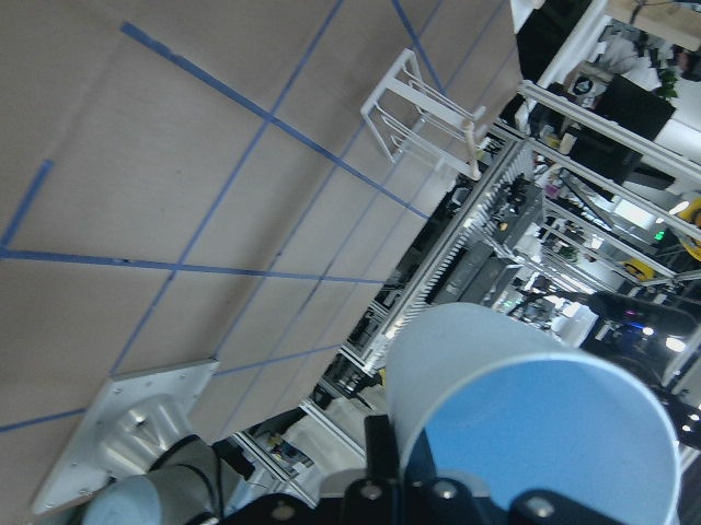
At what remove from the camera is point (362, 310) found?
155.4 centimetres

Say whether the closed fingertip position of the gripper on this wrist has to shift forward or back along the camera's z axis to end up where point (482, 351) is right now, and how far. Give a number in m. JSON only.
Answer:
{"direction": "back", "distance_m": 0.020}

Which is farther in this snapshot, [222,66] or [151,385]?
[151,385]

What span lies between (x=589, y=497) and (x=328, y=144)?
734mm

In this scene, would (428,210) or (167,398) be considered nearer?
(167,398)

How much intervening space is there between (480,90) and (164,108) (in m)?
0.923

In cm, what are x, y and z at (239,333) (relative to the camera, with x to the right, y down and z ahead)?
(-21.8, 13.1, 97.3)

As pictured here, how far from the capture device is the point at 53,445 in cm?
70.8

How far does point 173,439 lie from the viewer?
0.797 metres

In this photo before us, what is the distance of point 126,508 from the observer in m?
0.629

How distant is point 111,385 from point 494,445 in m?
0.676

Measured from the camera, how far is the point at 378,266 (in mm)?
1435

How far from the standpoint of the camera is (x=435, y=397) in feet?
0.422

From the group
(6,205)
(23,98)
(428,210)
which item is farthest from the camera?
(428,210)

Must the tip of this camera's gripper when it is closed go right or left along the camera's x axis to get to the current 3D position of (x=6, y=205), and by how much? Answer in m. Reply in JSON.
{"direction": "left", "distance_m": 0.322}

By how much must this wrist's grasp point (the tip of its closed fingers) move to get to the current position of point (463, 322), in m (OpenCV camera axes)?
(0.025, -0.038, 0.014)

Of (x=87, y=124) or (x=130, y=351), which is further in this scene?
(x=130, y=351)

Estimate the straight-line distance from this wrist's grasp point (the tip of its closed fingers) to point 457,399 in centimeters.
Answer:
5.7

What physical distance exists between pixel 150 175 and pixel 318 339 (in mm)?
882

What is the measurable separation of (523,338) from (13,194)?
472 mm

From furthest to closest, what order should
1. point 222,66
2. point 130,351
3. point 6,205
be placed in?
point 130,351 > point 222,66 > point 6,205

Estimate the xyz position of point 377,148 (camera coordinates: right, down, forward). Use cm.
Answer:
(4.6, -22.6, 98.3)

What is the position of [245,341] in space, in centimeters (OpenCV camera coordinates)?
(-21.6, 15.5, 101.9)

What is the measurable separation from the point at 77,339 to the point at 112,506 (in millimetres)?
217

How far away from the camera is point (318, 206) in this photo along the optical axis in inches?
36.69

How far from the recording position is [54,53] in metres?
0.407

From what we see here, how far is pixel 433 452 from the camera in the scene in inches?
6.92
